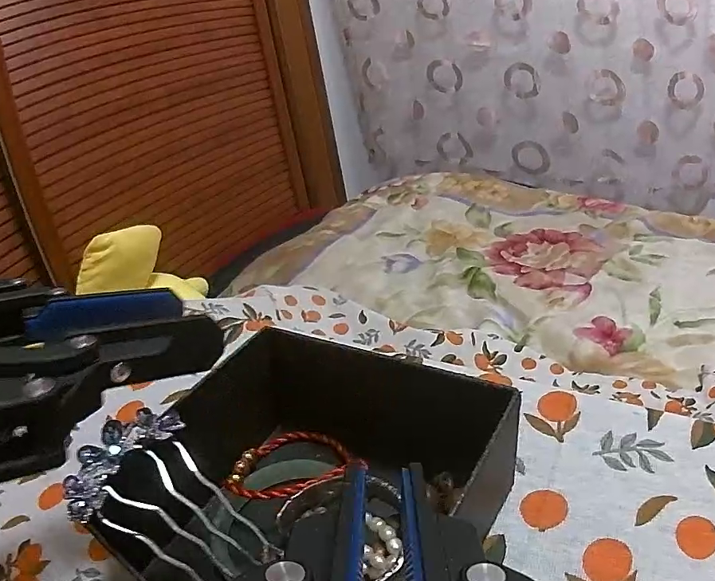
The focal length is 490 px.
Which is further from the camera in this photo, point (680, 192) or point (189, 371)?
point (680, 192)

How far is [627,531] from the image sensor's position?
0.523ft

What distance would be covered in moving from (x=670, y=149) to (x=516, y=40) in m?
0.725

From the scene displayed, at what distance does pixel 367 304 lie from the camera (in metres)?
0.891

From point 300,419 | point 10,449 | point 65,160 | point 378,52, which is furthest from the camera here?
point 378,52

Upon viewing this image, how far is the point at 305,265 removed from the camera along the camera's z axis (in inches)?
39.26

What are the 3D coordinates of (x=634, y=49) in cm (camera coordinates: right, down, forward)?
(99.1, -93.6, 145.1)

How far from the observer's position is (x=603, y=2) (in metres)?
1.424

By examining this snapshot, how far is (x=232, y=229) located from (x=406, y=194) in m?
0.461

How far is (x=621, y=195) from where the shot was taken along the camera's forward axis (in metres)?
1.758

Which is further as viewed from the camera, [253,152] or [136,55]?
[253,152]

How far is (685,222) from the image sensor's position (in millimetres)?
1004

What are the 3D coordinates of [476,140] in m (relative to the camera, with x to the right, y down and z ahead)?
(0.493, -0.647, 1.982)

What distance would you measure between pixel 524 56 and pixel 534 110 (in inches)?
8.84

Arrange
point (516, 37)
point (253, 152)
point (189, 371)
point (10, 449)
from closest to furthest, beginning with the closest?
point (10, 449), point (189, 371), point (253, 152), point (516, 37)

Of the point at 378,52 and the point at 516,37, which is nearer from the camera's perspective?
the point at 516,37

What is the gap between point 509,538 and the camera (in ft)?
0.564

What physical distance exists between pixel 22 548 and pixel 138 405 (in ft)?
0.413

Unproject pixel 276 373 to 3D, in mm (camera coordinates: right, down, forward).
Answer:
(-40, 40, 237)

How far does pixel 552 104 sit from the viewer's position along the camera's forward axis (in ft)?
5.696

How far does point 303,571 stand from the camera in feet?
0.241

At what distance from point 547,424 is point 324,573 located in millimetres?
177

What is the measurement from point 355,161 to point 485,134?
2.150ft
